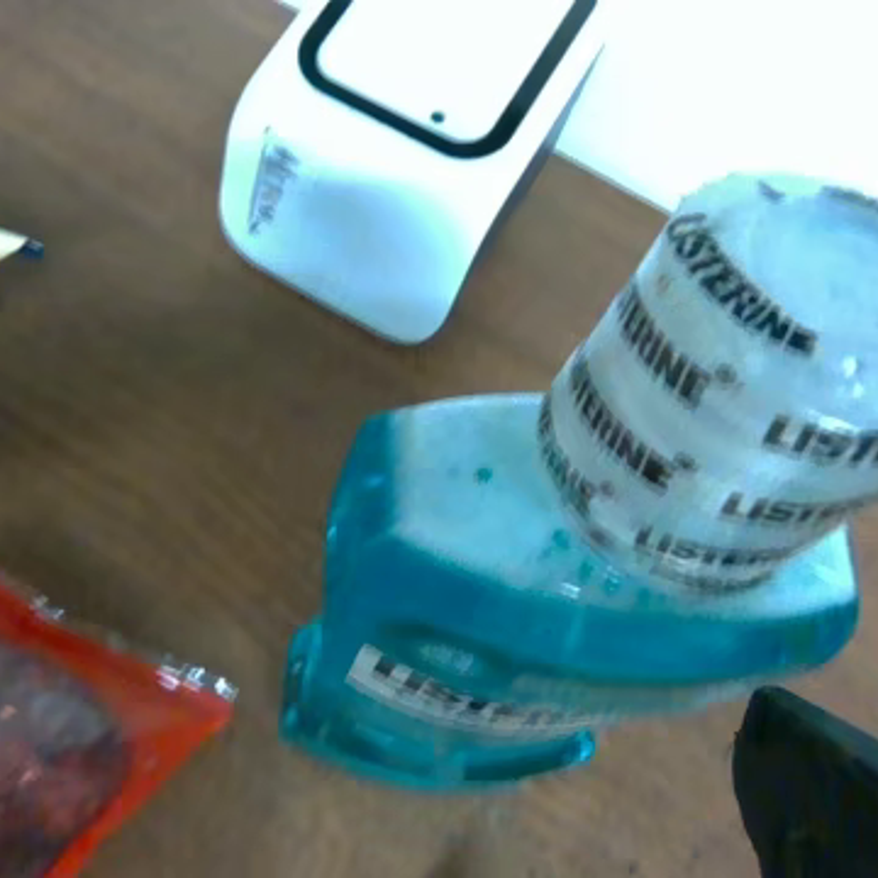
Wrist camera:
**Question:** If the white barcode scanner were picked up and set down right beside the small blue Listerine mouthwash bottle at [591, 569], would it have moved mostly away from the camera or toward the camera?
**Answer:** toward the camera

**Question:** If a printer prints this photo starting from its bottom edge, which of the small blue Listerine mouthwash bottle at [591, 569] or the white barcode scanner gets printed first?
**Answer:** the small blue Listerine mouthwash bottle

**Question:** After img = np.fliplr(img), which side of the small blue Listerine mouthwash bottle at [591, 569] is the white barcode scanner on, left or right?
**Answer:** right

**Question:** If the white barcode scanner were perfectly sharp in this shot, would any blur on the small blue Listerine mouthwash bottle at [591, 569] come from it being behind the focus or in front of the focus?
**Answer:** in front of the focus

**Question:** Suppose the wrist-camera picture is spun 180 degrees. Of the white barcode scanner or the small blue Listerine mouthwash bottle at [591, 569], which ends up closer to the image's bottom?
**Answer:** the white barcode scanner

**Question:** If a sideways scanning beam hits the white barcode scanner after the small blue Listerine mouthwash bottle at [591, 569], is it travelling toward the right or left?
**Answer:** left

